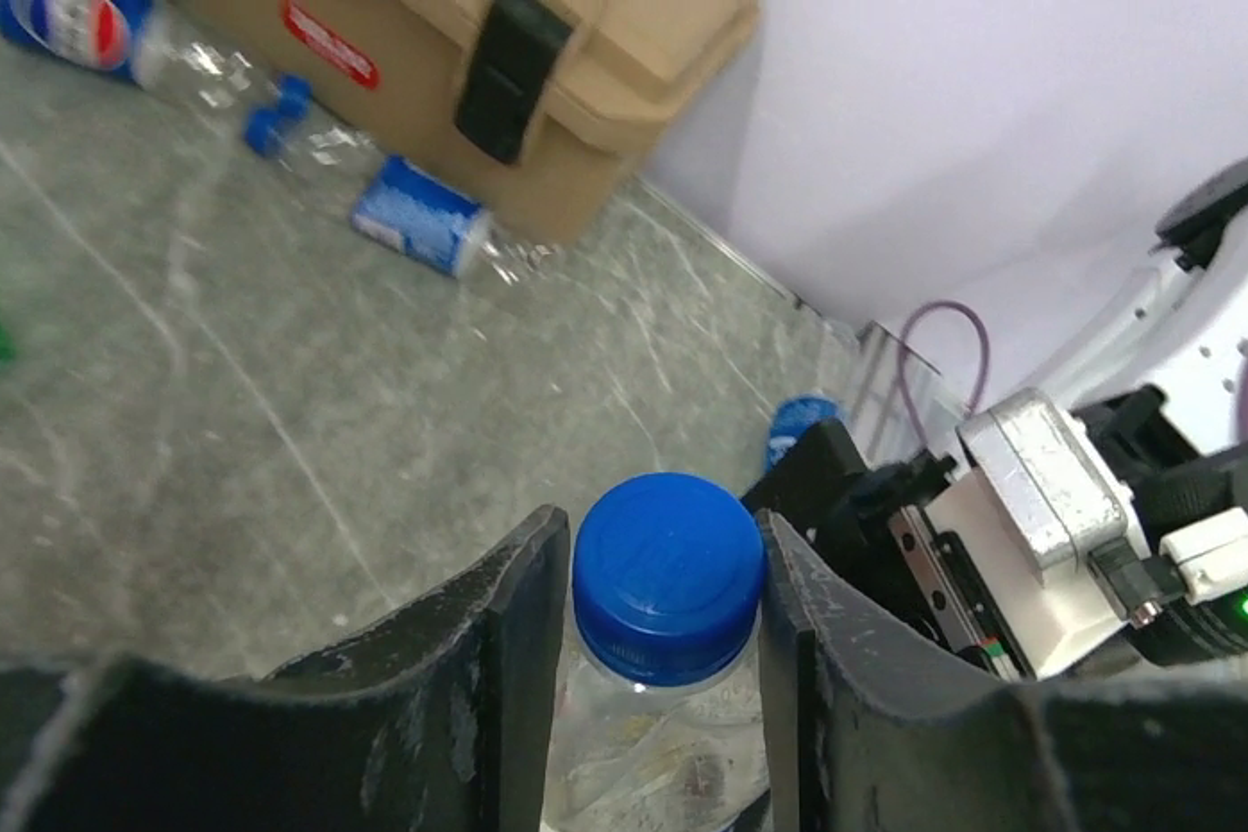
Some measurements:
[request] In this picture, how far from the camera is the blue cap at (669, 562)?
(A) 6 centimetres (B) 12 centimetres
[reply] (B)
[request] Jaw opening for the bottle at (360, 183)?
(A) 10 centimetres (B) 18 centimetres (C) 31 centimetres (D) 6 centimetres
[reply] (D)
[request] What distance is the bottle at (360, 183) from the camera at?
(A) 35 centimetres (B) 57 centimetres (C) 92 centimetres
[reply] (B)
